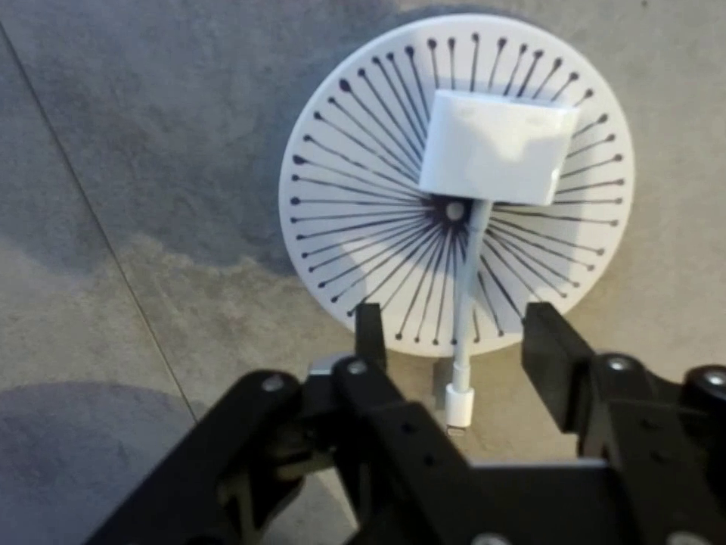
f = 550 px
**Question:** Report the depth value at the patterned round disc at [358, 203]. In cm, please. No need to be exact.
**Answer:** It's about 16 cm away.

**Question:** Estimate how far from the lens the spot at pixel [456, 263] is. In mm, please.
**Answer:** Approximately 170 mm.

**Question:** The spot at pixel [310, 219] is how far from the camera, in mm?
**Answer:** I'd say 165 mm.

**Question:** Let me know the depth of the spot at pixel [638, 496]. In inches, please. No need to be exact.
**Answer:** 3 in or so.

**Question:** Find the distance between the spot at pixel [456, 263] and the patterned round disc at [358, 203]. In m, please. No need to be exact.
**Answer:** Straight line: 0.04 m.

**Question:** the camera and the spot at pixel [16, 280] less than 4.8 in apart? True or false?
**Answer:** false

